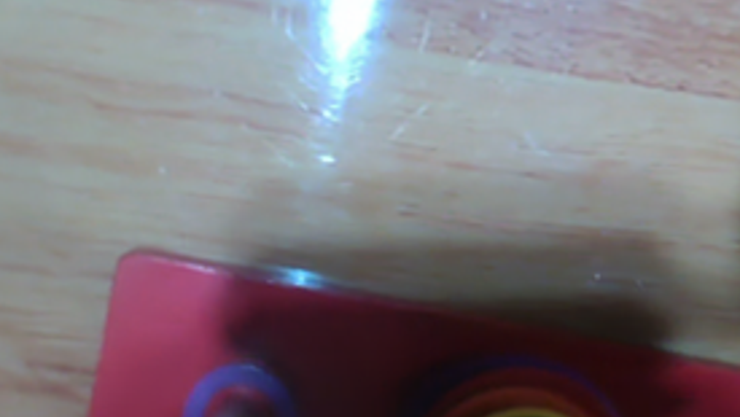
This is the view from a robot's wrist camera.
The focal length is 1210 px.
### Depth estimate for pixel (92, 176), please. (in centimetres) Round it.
26

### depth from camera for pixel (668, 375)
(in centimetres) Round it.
27

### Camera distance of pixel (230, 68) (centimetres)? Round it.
26

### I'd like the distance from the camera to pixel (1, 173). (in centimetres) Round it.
26

